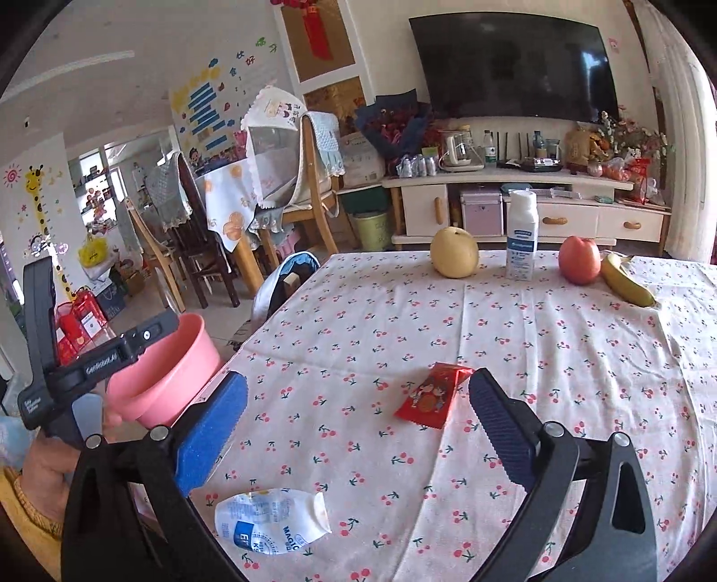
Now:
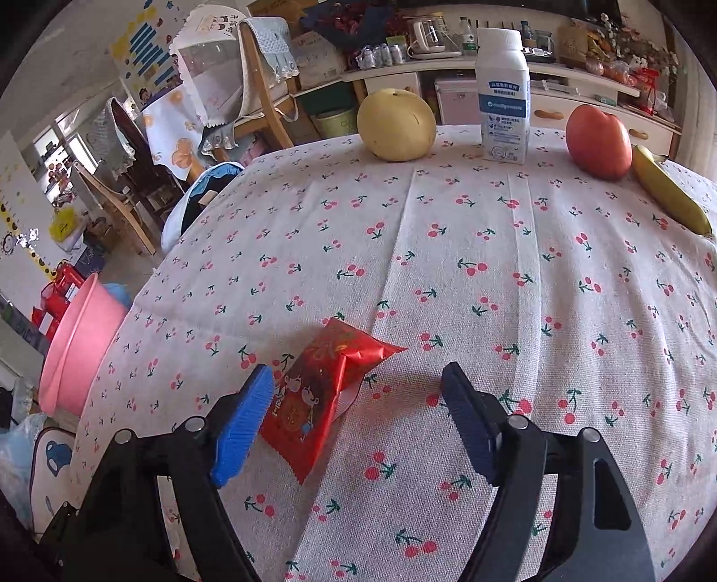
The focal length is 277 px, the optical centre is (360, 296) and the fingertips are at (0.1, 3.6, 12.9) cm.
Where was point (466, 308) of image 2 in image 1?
[500, 359]
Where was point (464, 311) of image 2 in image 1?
[500, 360]
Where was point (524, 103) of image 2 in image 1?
[533, 243]
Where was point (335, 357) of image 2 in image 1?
[453, 371]
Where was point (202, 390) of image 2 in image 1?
[347, 404]
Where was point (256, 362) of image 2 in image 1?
[389, 387]
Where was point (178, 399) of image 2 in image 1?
[324, 411]
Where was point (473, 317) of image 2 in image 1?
[504, 362]
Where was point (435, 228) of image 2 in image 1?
[481, 321]
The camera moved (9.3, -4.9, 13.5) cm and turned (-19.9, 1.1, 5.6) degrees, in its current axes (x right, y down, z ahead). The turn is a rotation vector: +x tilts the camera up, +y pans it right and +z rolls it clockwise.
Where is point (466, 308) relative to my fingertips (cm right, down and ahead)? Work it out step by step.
In image 1: (500, 359)
Lens distortion: too large to triangulate
Depth by eye ≈ 14.2 cm
Right of the camera ≈ 5.7 cm
Down from the camera ≈ 0.7 cm
From the fingertips = (right, down, depth) - fingertips = (5.7, 0.7, 14.2) - (0.1, 3.6, 12.9) = (5.6, -2.9, 1.3) cm
Between the fingers? no
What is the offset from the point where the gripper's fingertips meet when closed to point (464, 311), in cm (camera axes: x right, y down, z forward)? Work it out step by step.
In image 1: (500, 360)
Lens distortion: too large to triangulate
Depth by eye ≈ 14.2 cm
Right of the camera ≈ 5.6 cm
Down from the camera ≈ 0.8 cm
From the fingertips = (right, down, depth) - fingertips = (5.6, 0.8, 14.2) - (0.1, 3.6, 12.9) = (5.5, -2.8, 1.3) cm
Between the fingers? no
